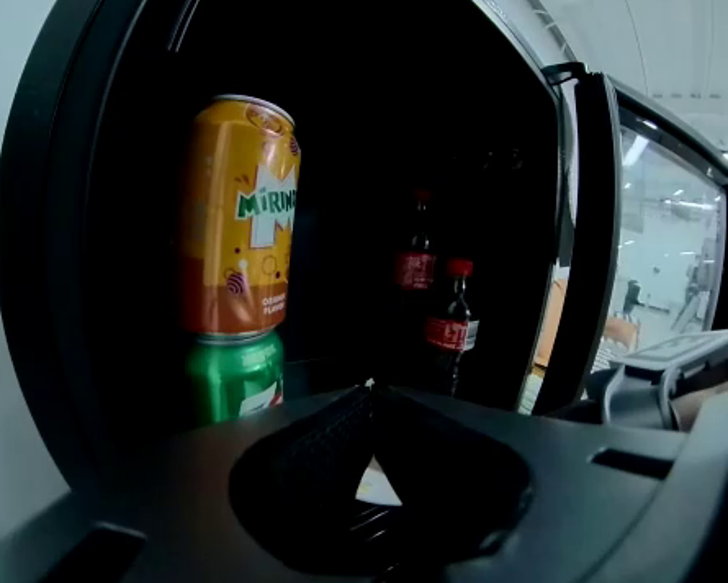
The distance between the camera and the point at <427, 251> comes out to 28.7 cm.
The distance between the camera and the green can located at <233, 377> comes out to 10.8 cm.
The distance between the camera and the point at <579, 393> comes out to 19.7 cm.
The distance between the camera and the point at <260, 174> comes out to 9.1 cm.
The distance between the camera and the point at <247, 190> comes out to 9.0 cm.
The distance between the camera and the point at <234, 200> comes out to 8.8 cm.
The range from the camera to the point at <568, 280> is 20.9 cm.
